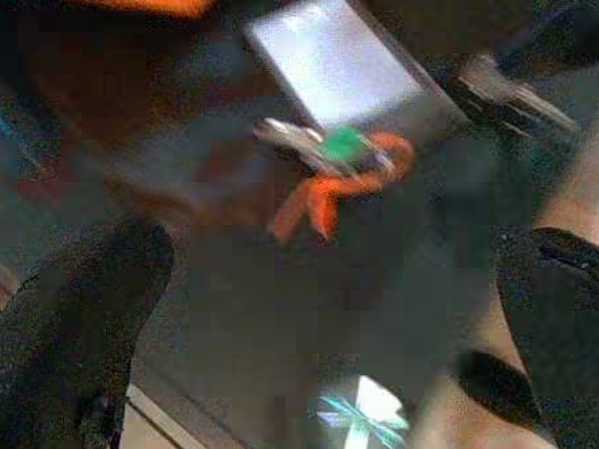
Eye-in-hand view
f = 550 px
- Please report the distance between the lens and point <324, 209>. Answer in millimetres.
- The depth is 244 millimetres.
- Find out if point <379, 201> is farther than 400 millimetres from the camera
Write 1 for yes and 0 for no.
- 0
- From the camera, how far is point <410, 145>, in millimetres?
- Around 251 millimetres.
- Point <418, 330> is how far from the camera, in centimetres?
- About 22.5 centimetres.
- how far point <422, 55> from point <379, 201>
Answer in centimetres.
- That's roughly 8.6 centimetres.
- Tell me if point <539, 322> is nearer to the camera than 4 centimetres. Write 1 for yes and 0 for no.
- 0
